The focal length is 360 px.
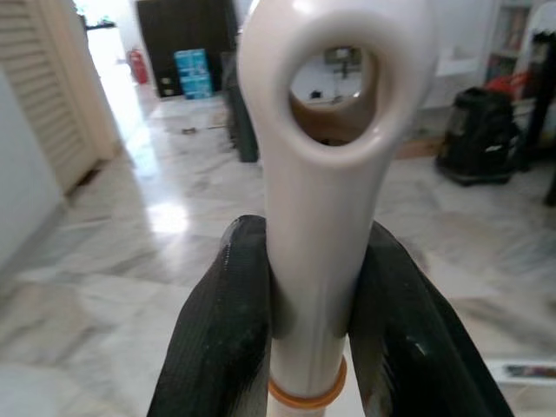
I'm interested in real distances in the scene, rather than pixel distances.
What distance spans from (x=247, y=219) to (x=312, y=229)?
0.028m

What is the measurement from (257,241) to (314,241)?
0.052 feet

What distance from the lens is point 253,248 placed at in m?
0.074

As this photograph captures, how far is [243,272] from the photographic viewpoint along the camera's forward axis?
6.9 cm

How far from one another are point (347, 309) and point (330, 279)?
0.045 feet

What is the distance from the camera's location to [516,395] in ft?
2.829

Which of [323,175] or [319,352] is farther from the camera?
[319,352]

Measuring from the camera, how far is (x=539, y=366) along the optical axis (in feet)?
2.892

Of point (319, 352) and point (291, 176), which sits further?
point (319, 352)

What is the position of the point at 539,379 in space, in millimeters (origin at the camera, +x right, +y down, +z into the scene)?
(618, 416, 861)

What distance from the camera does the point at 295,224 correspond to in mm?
63

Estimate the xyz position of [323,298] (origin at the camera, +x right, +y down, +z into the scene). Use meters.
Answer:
(0.008, 0.019, 0.073)

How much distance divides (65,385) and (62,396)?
0.029 m

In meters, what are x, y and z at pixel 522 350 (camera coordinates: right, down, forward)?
(0.626, 0.376, 0.930)

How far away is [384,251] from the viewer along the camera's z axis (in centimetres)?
7.8

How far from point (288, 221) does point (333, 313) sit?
2.6 centimetres

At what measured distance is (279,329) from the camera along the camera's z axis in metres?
0.082

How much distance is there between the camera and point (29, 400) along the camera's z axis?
2.960ft

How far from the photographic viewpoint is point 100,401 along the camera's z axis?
885 millimetres
